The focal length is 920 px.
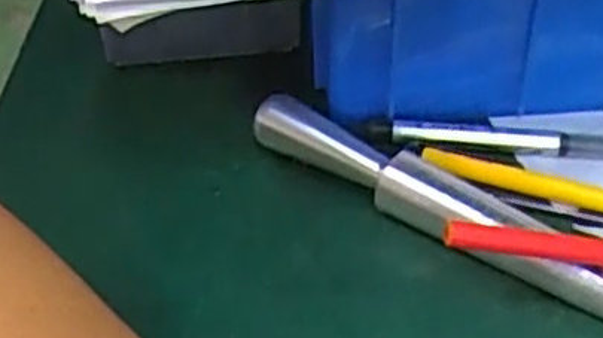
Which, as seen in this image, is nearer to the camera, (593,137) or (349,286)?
(349,286)

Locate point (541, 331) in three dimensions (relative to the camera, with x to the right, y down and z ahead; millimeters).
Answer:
(79, 54, 301)

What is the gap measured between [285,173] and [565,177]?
0.355 ft

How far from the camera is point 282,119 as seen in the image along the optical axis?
358mm

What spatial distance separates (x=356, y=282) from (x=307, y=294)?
0.018 metres

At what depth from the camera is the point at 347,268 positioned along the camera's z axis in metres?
0.326

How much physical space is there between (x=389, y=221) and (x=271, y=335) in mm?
64

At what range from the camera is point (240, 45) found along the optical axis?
16.13 inches

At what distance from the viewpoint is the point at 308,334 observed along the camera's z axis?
30.9 centimetres

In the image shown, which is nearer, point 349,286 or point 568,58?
point 349,286

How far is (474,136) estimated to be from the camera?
36.9 cm

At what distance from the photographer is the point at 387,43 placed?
1.132ft

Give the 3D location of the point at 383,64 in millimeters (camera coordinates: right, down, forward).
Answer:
(32, -41, 361)

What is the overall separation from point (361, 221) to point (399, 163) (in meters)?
0.027

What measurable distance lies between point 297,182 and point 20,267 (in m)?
0.133

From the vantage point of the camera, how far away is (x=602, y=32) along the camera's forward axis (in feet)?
1.164

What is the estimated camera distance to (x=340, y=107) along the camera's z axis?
396 millimetres

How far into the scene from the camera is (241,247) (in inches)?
13.20

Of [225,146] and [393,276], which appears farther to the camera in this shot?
[225,146]

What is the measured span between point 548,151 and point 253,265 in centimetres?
12.6

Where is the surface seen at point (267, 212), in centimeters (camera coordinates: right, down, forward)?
(-1.3, 1.6, 34.6)
